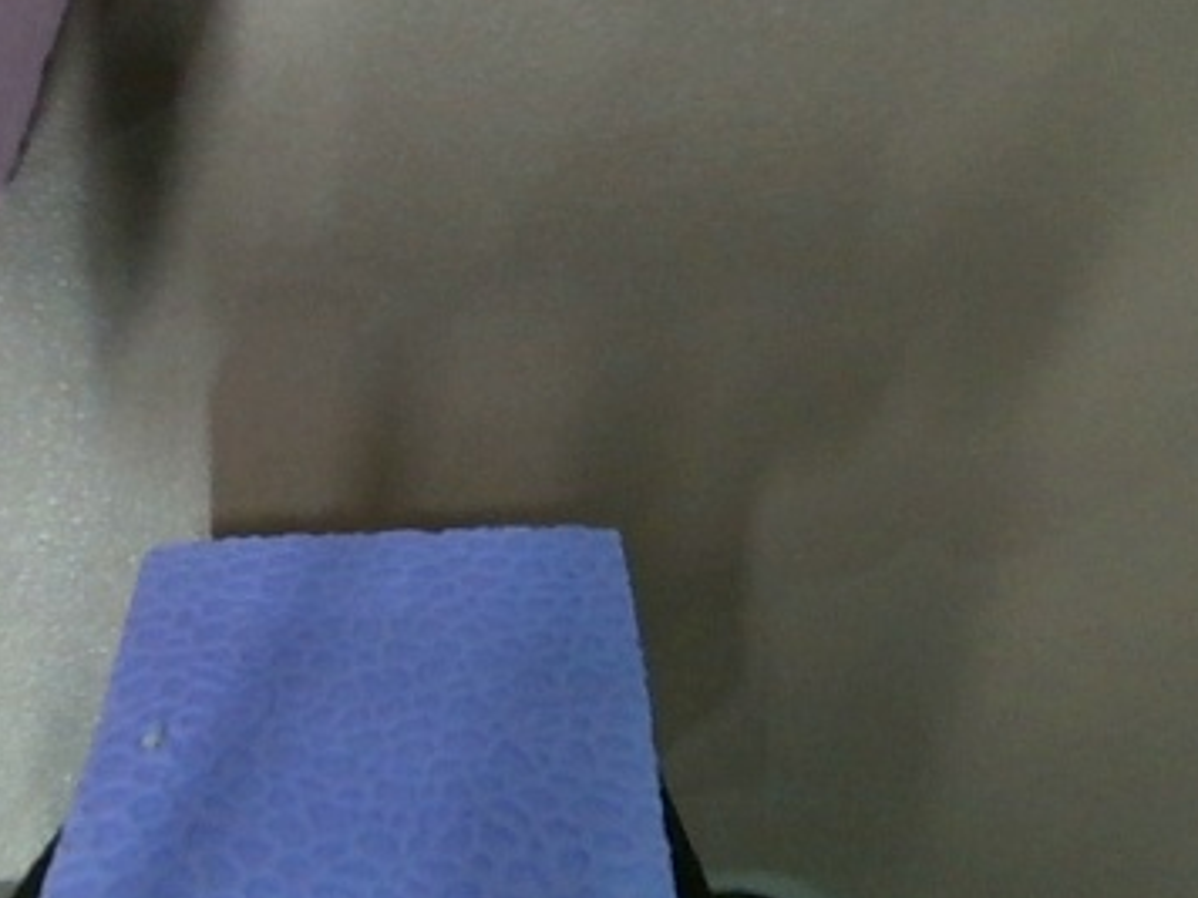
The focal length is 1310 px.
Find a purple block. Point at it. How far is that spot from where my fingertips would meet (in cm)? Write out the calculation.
Where the fingertips would meet: at (383, 795), depth ≈ 16.4 cm
Purple block: at (361, 879), depth ≈ 11.0 cm
Forward = object depth - fingertip depth = 11.0 - 16.4 = -5.4 cm
Right of the fingertips ≈ 0.2 cm
Down from the fingertips ≈ -1.3 cm
Straight-line distance = √(forward² + right² + down²) = √((-5.4)² + 0.2² + (-1.3)²) = 5.6 cm
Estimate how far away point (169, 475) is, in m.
0.177
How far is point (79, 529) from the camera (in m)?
0.178
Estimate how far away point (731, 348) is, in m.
0.176
